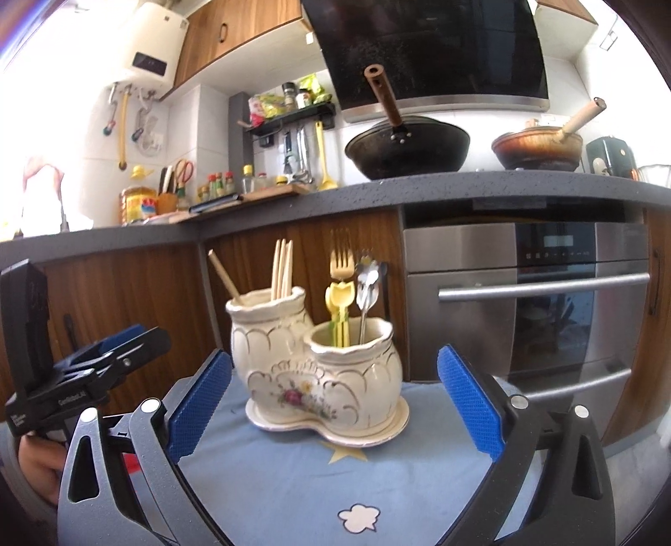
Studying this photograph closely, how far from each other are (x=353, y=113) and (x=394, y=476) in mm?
1082

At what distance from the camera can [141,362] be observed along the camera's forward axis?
0.123 metres

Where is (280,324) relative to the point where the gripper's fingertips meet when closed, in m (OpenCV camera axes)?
(-0.052, 0.005, 0.098)

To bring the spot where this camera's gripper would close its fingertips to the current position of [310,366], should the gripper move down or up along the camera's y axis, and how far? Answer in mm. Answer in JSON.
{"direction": "down", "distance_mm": 40}

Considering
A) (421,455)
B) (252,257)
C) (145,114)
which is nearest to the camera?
(421,455)

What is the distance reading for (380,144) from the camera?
0.550m

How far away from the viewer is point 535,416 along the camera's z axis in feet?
0.172

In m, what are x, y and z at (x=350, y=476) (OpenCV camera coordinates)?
(0.012, 0.175, 0.179)

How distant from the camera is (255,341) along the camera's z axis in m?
0.221

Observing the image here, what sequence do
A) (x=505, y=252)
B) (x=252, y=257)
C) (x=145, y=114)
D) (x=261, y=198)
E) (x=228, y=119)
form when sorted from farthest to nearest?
1. (x=228, y=119)
2. (x=145, y=114)
3. (x=252, y=257)
4. (x=261, y=198)
5. (x=505, y=252)

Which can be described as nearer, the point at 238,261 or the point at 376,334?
the point at 376,334

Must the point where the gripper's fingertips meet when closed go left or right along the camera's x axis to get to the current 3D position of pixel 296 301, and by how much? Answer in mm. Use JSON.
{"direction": "left", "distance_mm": 38}

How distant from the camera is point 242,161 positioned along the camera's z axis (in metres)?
1.059

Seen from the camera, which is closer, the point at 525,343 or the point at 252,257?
the point at 525,343

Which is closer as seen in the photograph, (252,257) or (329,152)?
(252,257)

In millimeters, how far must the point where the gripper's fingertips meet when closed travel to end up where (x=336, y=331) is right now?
118

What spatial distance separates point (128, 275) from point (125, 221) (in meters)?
0.533

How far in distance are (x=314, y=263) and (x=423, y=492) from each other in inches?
16.24

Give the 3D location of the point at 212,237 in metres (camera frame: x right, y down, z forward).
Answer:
(-0.282, -0.091, 0.537)

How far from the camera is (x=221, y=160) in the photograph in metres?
1.027

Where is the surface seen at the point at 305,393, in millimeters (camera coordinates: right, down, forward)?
(-27, 104, 216)

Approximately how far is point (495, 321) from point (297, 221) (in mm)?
411

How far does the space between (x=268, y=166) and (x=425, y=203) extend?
94.6 centimetres

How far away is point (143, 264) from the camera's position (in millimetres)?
424

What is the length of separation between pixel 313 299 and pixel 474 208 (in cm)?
38.1

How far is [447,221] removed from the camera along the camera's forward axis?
0.415 metres

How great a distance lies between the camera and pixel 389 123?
50.1cm
